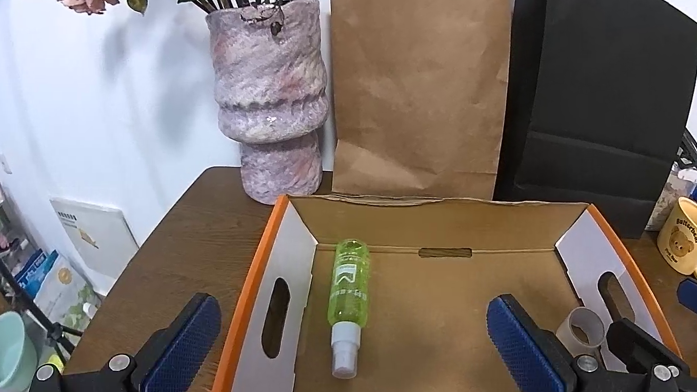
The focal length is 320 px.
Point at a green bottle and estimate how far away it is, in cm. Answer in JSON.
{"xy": [350, 272], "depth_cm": 25.8}
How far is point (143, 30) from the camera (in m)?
0.365
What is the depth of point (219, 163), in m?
0.492
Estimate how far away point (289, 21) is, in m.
0.257
